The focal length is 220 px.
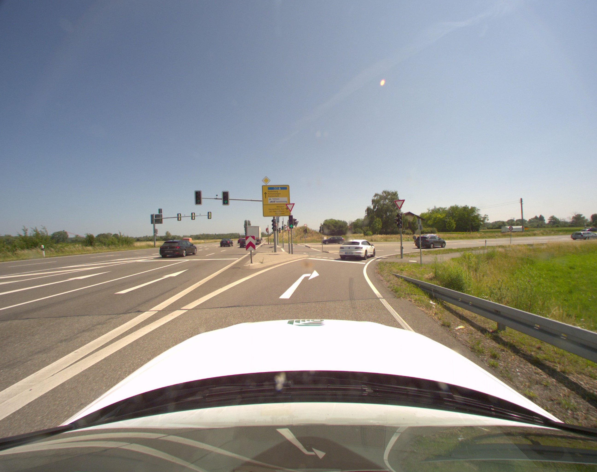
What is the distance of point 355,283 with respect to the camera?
7.35 metres

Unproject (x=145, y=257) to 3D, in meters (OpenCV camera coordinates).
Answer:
(-13.09, 1.90, 18.66)

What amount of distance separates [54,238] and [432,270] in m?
35.6

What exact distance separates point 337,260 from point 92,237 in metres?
33.9

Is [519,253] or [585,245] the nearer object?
[519,253]

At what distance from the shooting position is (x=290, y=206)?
760 inches

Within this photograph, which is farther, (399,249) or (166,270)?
(399,249)

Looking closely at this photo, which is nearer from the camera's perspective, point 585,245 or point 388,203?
point 585,245

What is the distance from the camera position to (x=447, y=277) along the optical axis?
27.8 ft

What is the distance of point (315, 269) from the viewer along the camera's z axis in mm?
10722

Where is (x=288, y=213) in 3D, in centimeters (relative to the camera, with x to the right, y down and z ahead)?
(-140, -199, 2176)

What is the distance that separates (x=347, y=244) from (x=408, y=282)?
7989mm

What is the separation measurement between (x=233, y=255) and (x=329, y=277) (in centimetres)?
1301

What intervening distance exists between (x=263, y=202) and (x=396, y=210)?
61.6 metres

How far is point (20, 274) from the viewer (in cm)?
1015

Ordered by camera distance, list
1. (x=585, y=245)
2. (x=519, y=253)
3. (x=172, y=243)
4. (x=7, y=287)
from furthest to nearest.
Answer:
(x=585, y=245) > (x=519, y=253) > (x=172, y=243) > (x=7, y=287)

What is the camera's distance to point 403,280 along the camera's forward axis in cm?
744

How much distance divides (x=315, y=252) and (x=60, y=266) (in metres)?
18.2

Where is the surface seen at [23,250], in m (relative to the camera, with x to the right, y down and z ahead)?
(-27.31, 1.50, 21.84)

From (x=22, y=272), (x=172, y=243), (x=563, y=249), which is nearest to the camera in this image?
(x=22, y=272)

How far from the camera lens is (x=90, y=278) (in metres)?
8.85

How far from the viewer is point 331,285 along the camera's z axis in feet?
23.0

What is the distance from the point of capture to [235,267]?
1179cm
